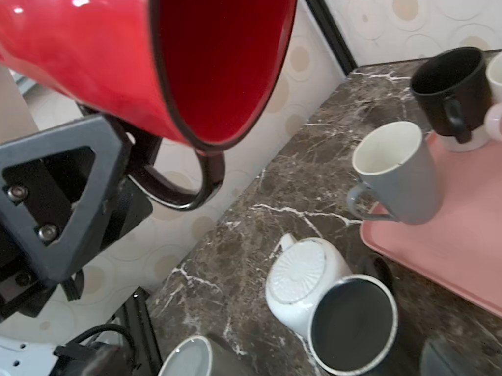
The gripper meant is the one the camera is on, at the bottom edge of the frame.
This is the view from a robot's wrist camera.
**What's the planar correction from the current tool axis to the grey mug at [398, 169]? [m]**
right by 0.128 m; down by 0.064 m

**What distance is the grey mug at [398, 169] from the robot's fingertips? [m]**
around 0.286 m

